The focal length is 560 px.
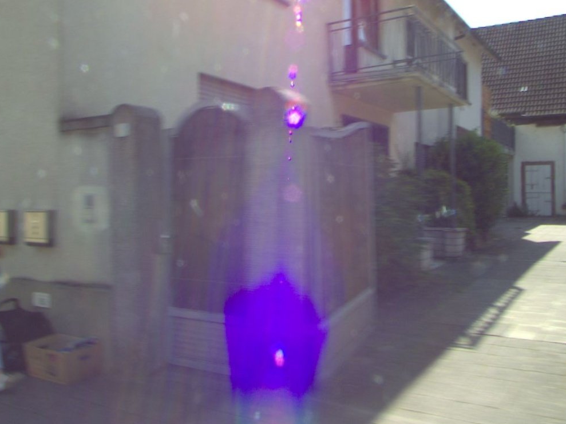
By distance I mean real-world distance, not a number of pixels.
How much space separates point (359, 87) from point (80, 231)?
561 cm

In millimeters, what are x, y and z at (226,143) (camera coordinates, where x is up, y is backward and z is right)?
(499, -4254, -431)

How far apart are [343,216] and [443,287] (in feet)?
13.4

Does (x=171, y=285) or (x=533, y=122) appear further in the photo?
(x=533, y=122)

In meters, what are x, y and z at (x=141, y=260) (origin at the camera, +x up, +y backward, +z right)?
(-0.36, -4.41, -1.11)

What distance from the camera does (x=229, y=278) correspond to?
4.23 m

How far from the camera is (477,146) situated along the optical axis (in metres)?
12.8

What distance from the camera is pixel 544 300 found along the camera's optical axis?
279 inches

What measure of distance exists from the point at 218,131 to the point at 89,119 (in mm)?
1619

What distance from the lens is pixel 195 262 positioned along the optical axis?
14.4 feet

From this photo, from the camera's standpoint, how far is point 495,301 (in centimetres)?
715

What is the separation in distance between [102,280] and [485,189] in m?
10.0

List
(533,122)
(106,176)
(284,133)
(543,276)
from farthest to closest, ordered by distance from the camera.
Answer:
(533,122) → (543,276) → (106,176) → (284,133)

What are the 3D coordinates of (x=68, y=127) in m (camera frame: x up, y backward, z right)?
(0.70, -4.82, -1.85)

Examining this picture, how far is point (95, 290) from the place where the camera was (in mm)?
4669

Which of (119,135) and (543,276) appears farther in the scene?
(543,276)

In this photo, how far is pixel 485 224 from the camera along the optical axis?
13.0 m

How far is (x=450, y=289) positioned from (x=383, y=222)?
1.56 m

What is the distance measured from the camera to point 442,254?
1110cm

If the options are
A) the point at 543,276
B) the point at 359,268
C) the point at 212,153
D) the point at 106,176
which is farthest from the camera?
the point at 543,276

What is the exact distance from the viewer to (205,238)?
14.2ft

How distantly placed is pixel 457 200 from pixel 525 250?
2141 millimetres

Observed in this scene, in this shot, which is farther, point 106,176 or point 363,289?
point 363,289
